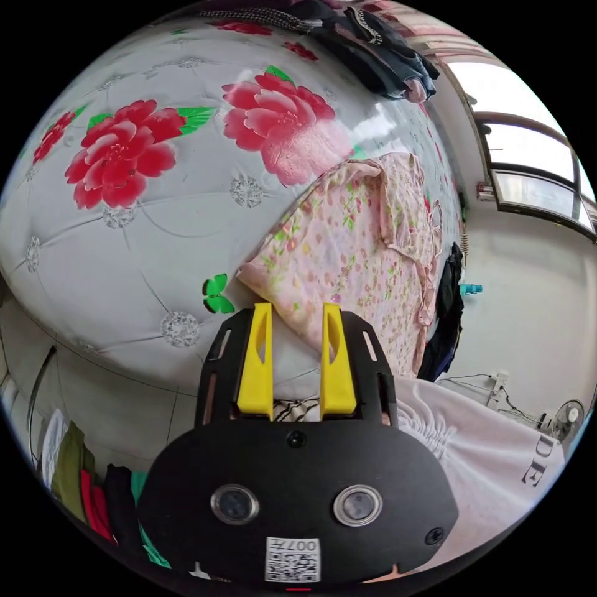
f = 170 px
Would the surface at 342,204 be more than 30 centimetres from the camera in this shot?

no

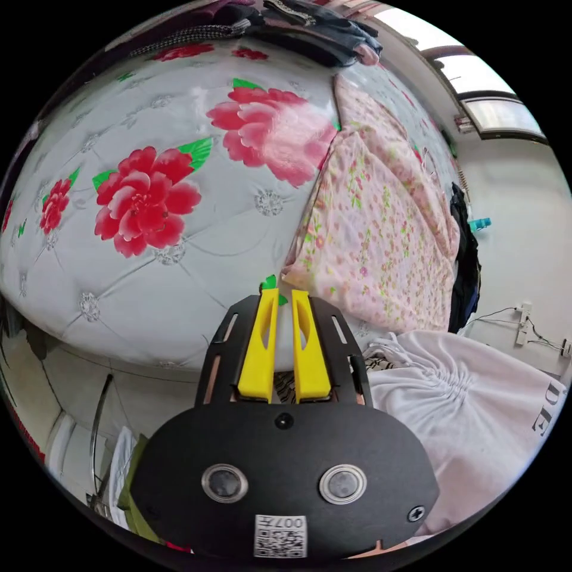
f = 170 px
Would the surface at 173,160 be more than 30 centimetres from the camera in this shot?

no

